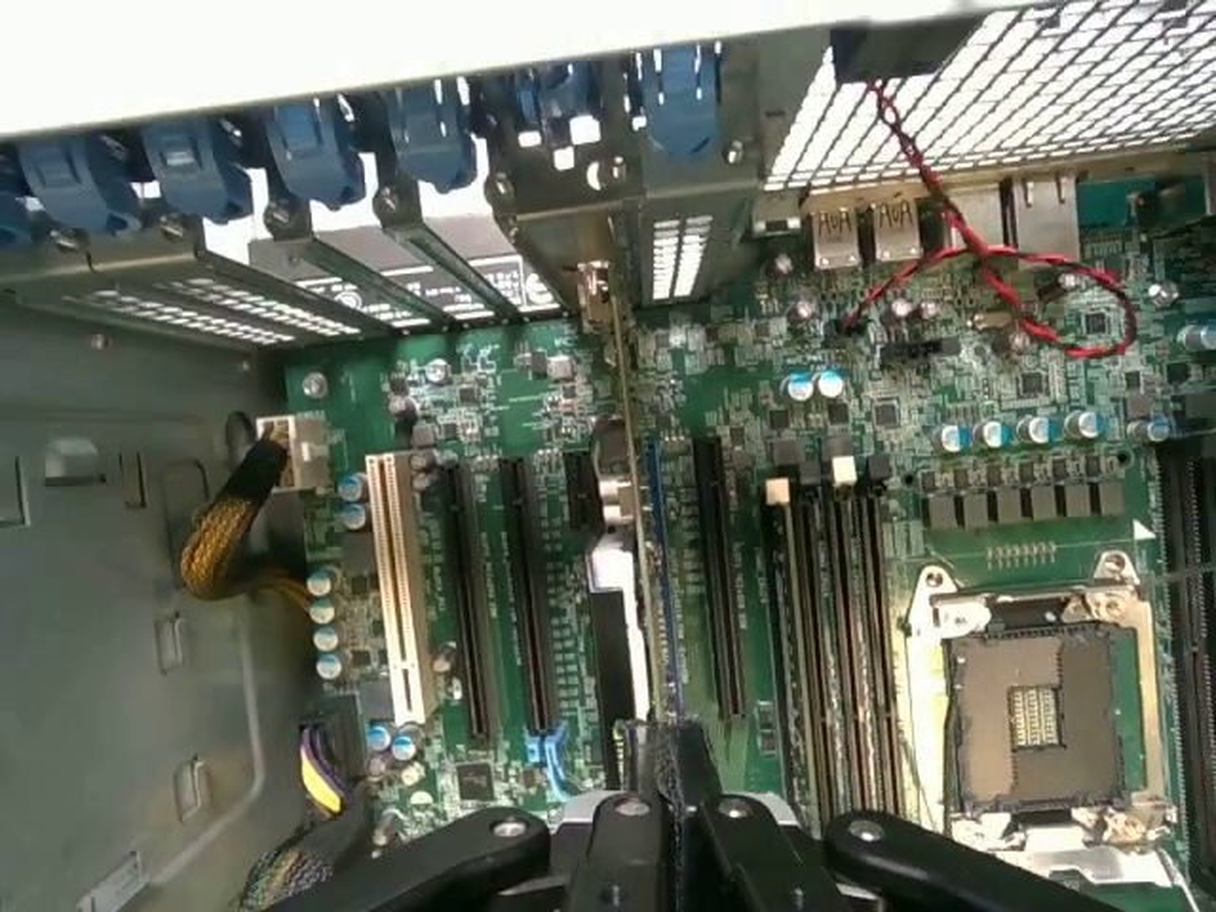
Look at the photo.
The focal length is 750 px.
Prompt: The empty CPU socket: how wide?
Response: 5.0cm.

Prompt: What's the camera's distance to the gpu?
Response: 17.0cm.

